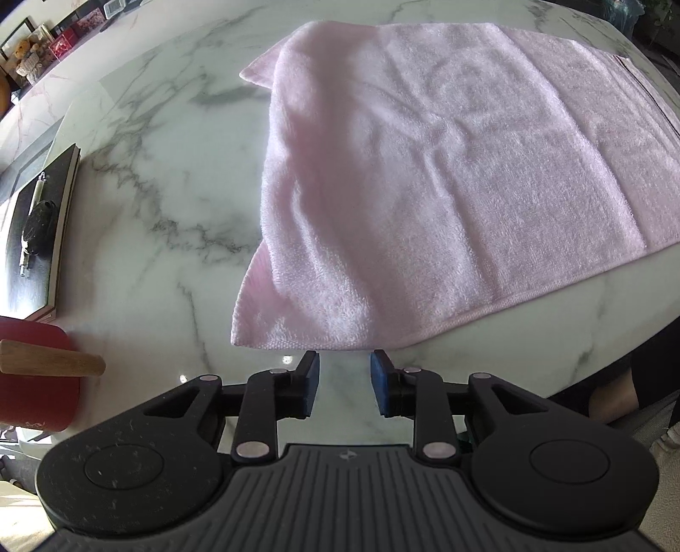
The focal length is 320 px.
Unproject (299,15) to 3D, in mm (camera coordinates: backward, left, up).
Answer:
(-304, 61, 352)

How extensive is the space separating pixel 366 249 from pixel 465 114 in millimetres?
151

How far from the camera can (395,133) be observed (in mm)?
221

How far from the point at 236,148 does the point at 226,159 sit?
0.01 metres

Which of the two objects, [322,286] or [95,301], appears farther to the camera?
[95,301]

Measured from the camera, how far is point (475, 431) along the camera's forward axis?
0.261ft

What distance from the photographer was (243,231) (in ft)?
0.68

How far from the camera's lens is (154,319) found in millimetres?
193

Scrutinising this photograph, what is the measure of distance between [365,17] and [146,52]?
1.136 ft

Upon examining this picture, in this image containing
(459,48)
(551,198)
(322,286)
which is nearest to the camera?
(322,286)

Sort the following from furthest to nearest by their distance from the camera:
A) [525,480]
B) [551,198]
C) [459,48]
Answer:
[459,48], [551,198], [525,480]

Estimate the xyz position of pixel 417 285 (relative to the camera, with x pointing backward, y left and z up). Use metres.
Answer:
(-0.186, -0.043, -0.002)

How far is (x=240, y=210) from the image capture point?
212 mm

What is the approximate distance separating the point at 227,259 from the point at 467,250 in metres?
0.16

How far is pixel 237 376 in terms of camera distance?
0.18 meters

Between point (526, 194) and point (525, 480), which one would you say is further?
point (526, 194)

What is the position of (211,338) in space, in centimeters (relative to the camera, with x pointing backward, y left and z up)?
(-18.6, 8.5, -3.5)

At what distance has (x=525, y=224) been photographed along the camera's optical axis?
192 millimetres

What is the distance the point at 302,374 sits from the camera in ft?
0.36

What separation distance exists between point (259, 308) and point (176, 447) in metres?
0.12

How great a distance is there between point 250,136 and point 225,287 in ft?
0.42

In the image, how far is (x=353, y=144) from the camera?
221mm
